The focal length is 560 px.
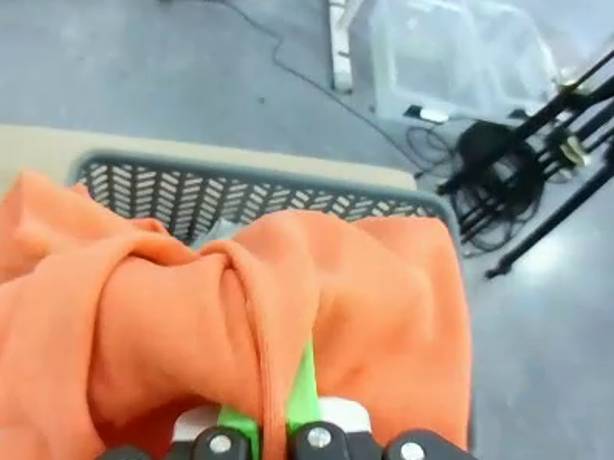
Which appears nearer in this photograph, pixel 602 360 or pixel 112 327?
pixel 112 327

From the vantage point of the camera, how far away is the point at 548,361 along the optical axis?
1.65m

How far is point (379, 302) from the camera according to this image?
0.14 m

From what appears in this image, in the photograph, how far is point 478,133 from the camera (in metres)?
1.88

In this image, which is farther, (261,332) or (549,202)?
(549,202)

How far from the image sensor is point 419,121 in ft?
6.08

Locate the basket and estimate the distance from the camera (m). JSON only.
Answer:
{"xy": [210, 194], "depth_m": 0.440}

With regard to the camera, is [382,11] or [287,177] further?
[382,11]

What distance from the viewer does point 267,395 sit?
0.11m

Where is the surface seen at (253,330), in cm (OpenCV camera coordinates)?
(-1.1, 2.1, 11.6)

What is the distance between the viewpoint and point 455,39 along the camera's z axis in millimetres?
1998

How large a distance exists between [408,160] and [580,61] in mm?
1285

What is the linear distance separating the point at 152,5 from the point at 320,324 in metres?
1.86

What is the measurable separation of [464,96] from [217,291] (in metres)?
1.96

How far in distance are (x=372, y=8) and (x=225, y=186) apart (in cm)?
185.9

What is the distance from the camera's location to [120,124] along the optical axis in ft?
5.03

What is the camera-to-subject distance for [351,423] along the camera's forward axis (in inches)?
4.27

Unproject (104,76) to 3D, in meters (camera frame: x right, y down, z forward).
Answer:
(-0.604, -0.459, 1.582)
